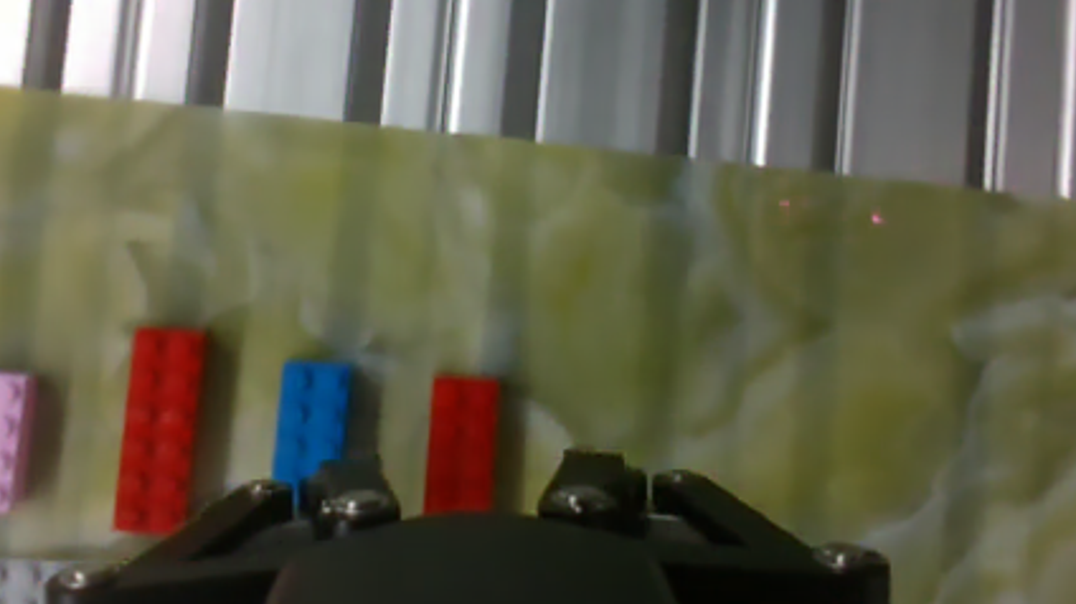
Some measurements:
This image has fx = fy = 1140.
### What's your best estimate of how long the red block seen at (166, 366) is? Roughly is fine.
about 5cm

